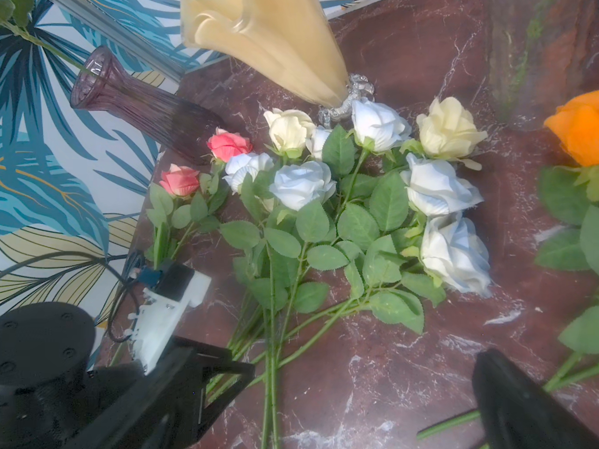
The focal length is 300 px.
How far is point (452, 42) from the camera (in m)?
0.390
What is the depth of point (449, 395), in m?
0.283
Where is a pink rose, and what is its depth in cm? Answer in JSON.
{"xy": [180, 182], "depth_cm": 54.7}
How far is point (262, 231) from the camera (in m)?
0.391
